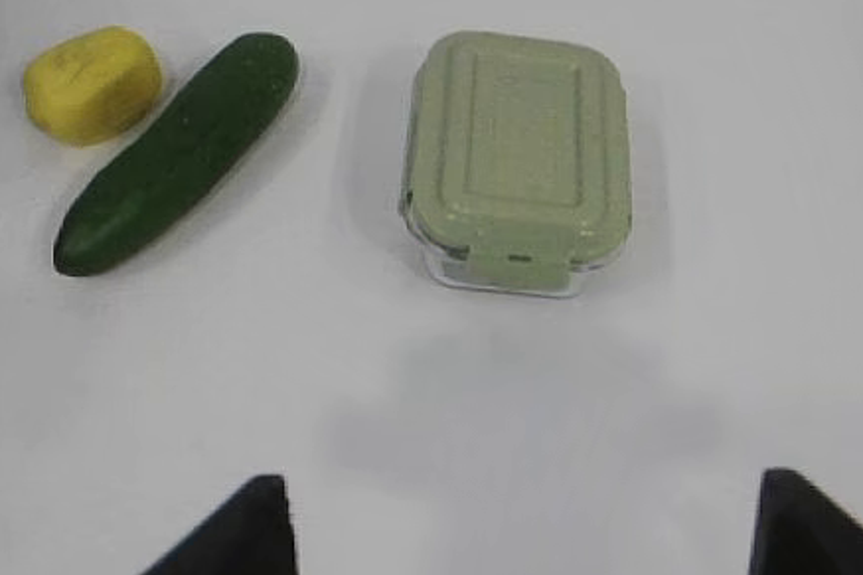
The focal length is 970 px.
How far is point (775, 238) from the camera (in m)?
0.53
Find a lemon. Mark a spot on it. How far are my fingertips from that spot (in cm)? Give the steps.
Where the fingertips would meet: at (520, 538), depth ≈ 12.1 cm
Lemon: at (93, 85), depth ≈ 47.2 cm
Forward = object depth − fingertip depth = 47.2 − 12.1 = 35.1 cm
Right of the fingertips ≈ -21.0 cm
Down from the fingertips ≈ -14.6 cm
Straight-line distance = √(forward² + right² + down²) = √(35.1² + (-21.0)² + (-14.6)²) = 43.4 cm
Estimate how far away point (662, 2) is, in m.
0.61
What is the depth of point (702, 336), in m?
0.49
